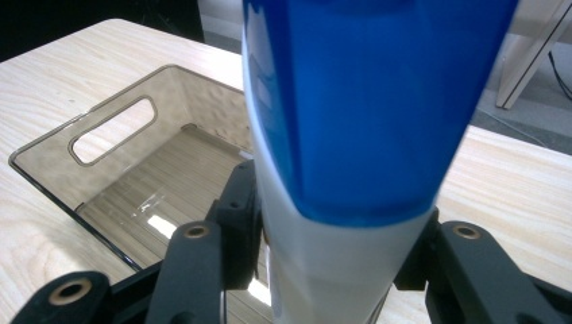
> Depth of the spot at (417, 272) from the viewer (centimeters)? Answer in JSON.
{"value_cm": 8.0}
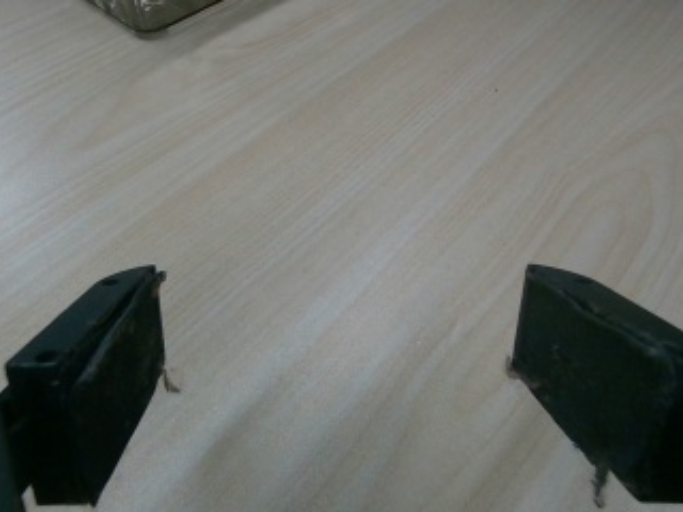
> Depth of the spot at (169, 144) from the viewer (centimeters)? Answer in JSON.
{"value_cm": 18.8}
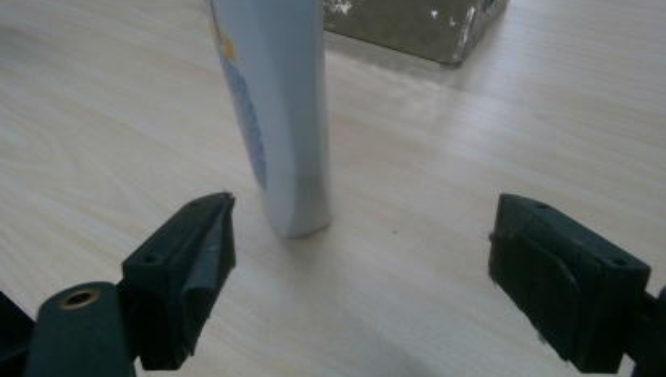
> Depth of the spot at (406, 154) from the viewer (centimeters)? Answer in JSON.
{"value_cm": 21.6}
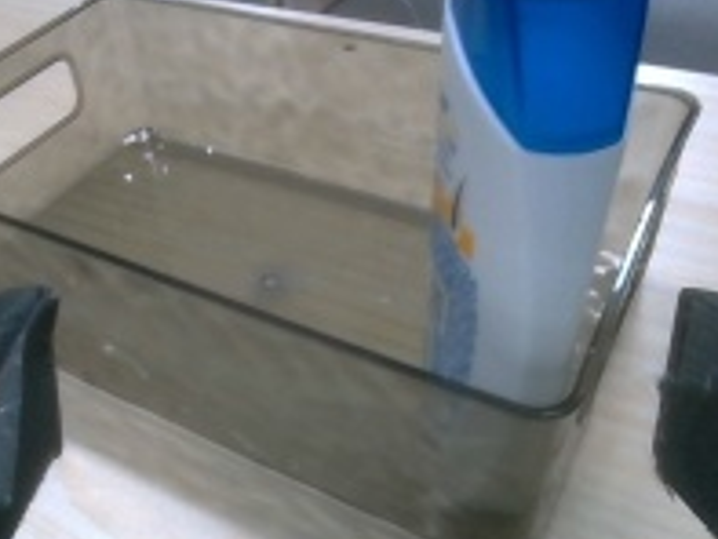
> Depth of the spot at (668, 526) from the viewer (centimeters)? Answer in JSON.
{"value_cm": 24.3}
